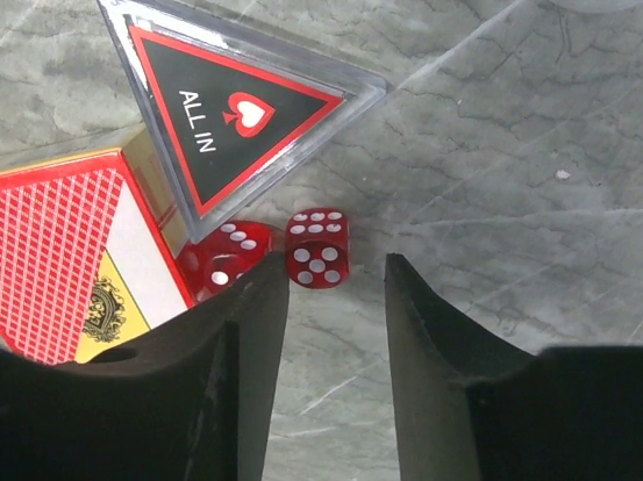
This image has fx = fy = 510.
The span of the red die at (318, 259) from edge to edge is 0.7 inches.
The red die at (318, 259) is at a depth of 5.7 inches.
